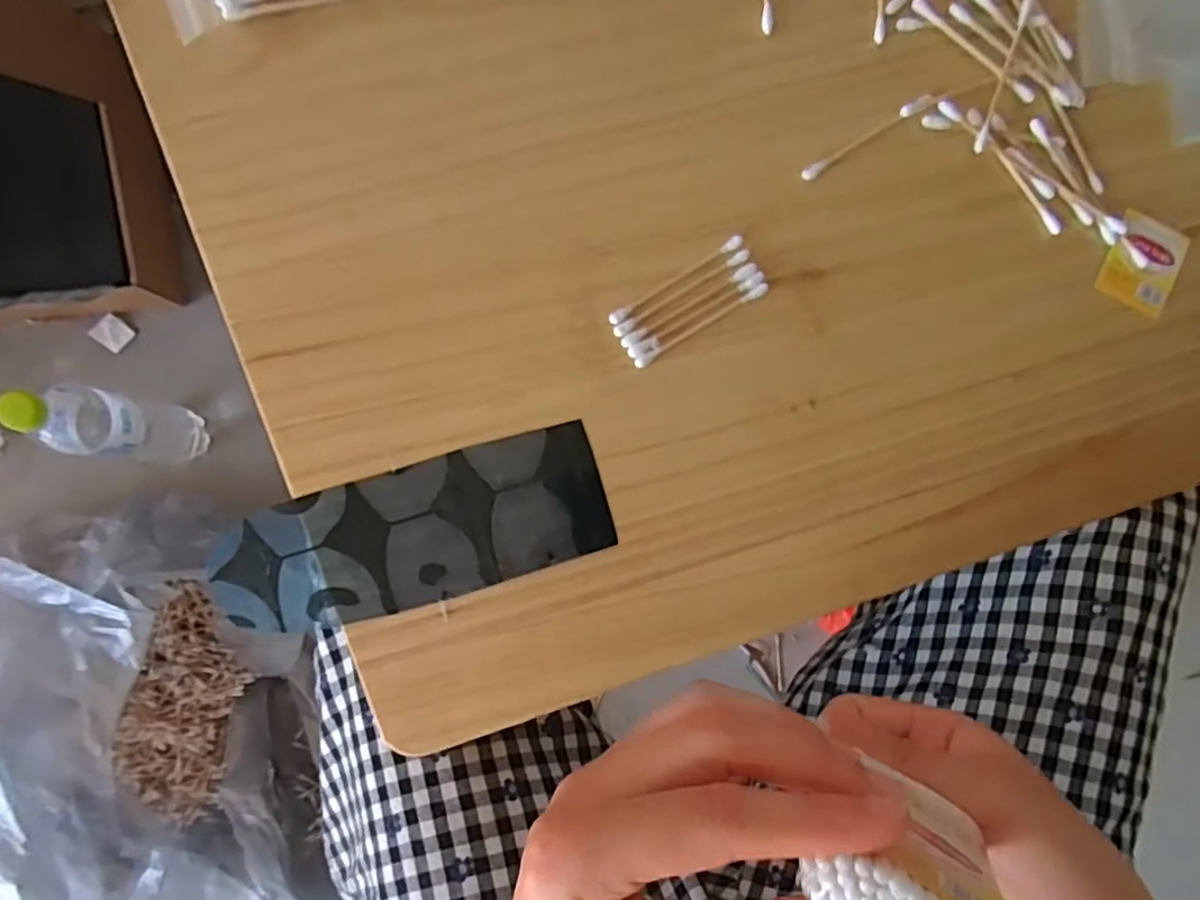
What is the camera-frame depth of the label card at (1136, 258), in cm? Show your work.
Edges: (1164, 224), (1125, 306)
True size parallel to the image plane ~ 4.6 cm
Size in the image = sqrt((1164 - 1125)**2 + (306 - 224)**2) = 91 px
Focal length ~ 660 px
Distance from the camera = focal length * true size / size in the image = 660 * 4.6 / 91 = 33.4 cm
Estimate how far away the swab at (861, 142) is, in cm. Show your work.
Edges: (800, 178), (935, 96)
True size parallel to the image plane ~ 7.2 cm
Size in the image = sqrt((935 - 800)**2 + (178 - 96)**2) = 158 px
Distance from the camera = focal length * true size / size in the image = 660 * 7.2 / 158 = 30.1 cm
